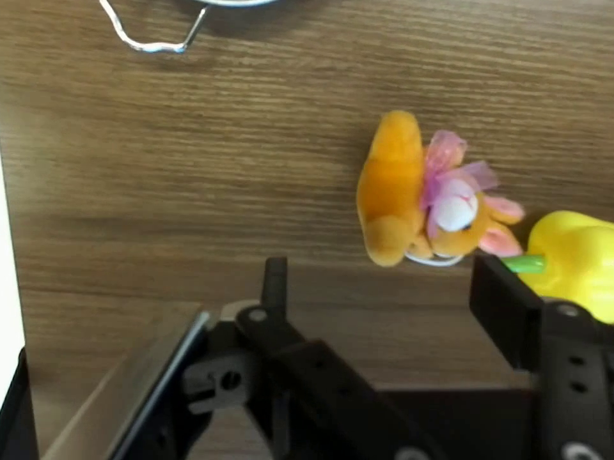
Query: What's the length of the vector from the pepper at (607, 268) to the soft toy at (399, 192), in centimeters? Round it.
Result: approximately 9 centimeters
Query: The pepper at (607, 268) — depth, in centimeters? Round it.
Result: approximately 18 centimeters
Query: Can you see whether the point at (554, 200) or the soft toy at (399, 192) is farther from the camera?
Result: the point at (554, 200)
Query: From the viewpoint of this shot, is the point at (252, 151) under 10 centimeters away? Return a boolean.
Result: false
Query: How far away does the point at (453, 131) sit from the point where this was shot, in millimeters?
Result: approximately 201 millimeters
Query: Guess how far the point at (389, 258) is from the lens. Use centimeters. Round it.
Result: approximately 19 centimeters
